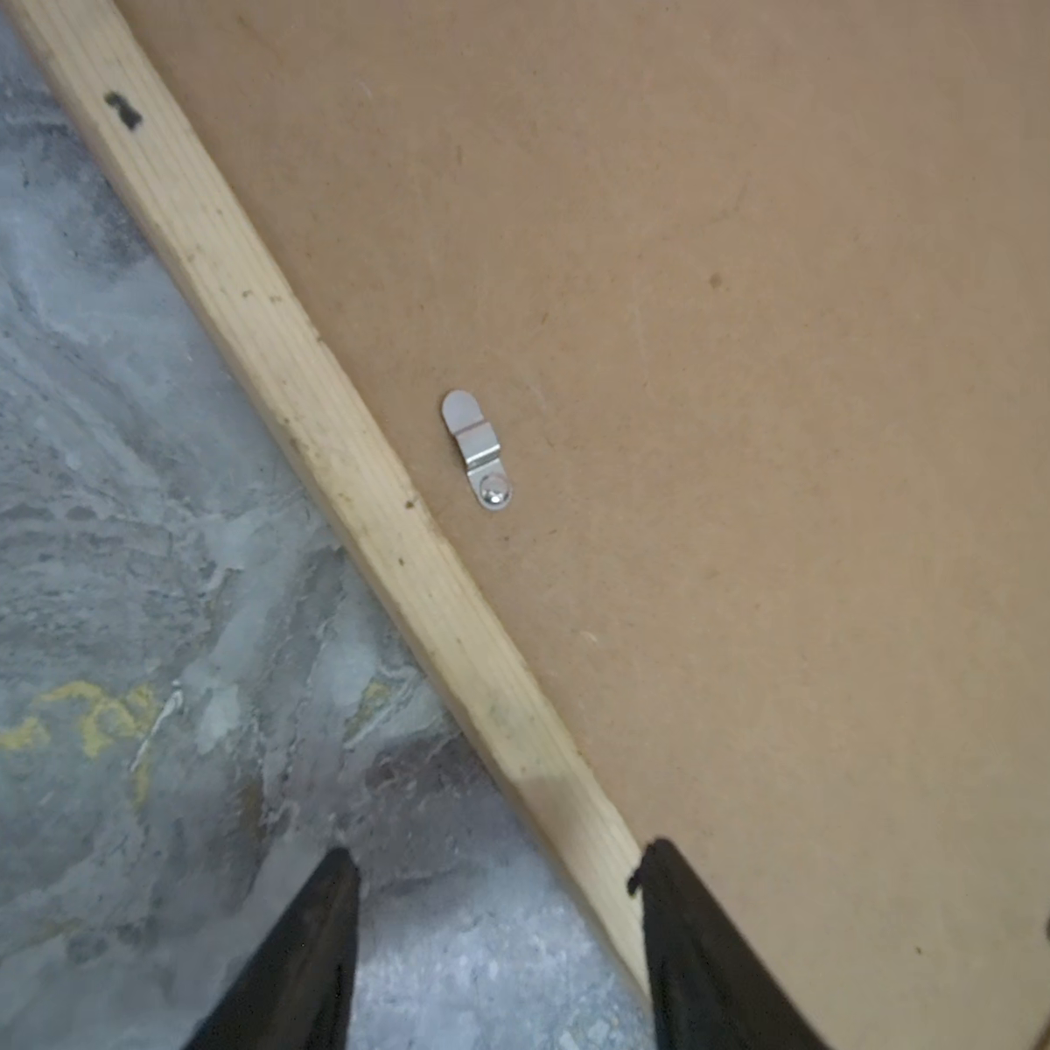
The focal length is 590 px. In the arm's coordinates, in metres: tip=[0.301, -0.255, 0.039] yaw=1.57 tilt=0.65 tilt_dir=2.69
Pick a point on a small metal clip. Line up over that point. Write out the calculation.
Small metal clip: pixel (477, 443)
Where the gripper would land: (448, 821)
Error right in the image ≈ 0.004 m
Error up in the image ≈ 0.072 m
Image right, in the arm's axes = (cos(yaw), sin(yaw)) = (cos(1.57), sin(1.57)) = (0.001, 1.000)
Image up, in the arm's axes = (-sin(yaw), cos(yaw)) = (-1.000, 0.001)
Move = error right × image right + error up × image up = 0.004 × (0.001, 1.000) + 0.072 × (-1.000, 0.001) = (-0.072, 0.004) m
Target = tip + move = (0.301, -0.255) + (-0.072, 0.004) = (0.229, -0.251) m
Distance to move = √((-0.072)² + 0.004²) = 0.072 m
Lined up before moving (within 0.02 m)? 0.072 ≥ 0.02, so no
